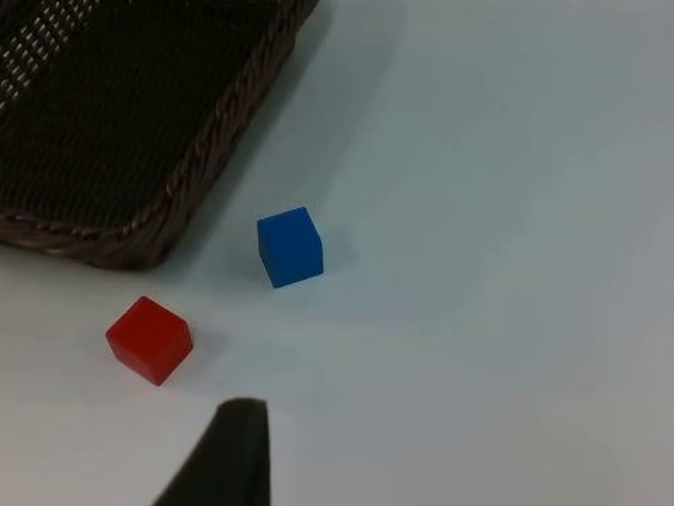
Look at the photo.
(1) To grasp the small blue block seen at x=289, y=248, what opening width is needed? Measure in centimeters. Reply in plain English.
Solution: Around 3.7 centimeters, I'd say.
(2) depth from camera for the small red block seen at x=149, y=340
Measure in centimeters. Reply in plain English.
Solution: I'd estimate 43.0 centimeters.
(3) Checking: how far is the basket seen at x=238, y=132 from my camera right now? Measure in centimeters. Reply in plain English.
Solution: Looks like 51.5 centimeters.
